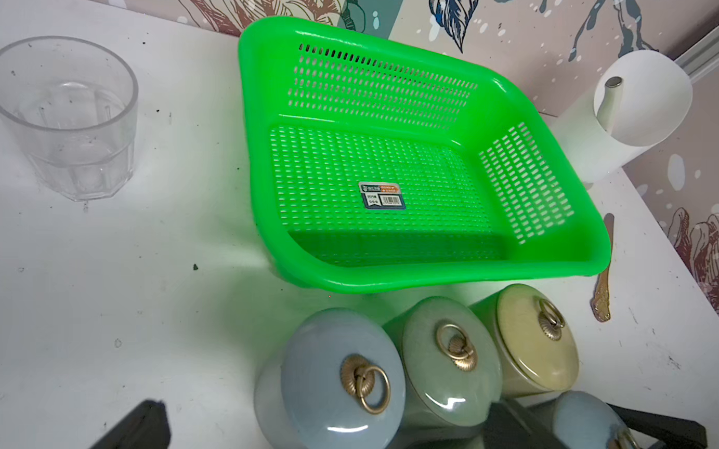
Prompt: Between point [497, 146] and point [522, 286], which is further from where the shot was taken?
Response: point [497, 146]

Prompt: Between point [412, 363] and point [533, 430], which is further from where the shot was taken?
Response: point [412, 363]

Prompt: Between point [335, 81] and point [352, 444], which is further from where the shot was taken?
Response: point [335, 81]

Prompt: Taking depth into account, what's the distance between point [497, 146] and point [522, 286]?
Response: 0.224 metres

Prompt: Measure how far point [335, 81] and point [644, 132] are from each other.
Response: 0.454 metres

